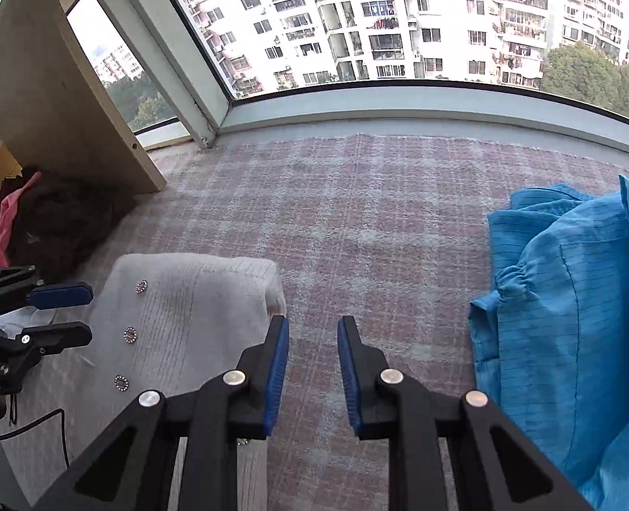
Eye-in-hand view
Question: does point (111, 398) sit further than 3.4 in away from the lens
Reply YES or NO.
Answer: YES

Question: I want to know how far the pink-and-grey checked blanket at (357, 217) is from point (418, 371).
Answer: 4.8 in

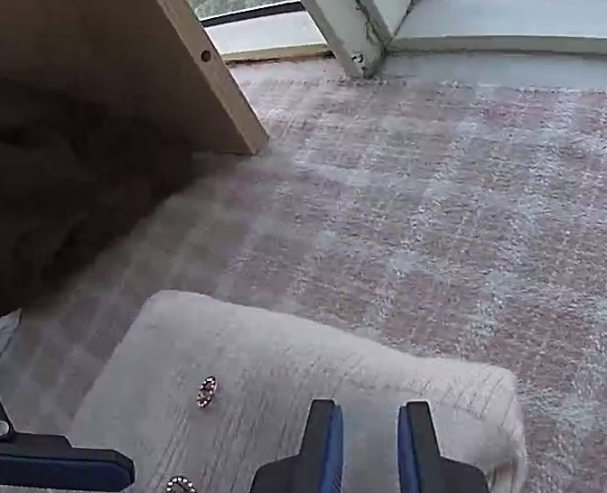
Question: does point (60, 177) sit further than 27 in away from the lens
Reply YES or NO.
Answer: NO

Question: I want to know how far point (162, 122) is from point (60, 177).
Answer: 3.1 in

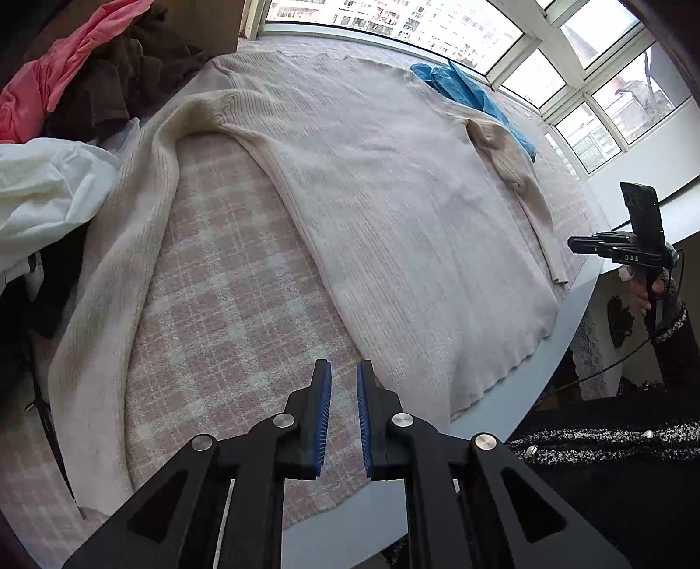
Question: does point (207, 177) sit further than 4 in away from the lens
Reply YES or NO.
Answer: YES

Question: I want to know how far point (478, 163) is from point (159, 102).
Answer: 17.1 in

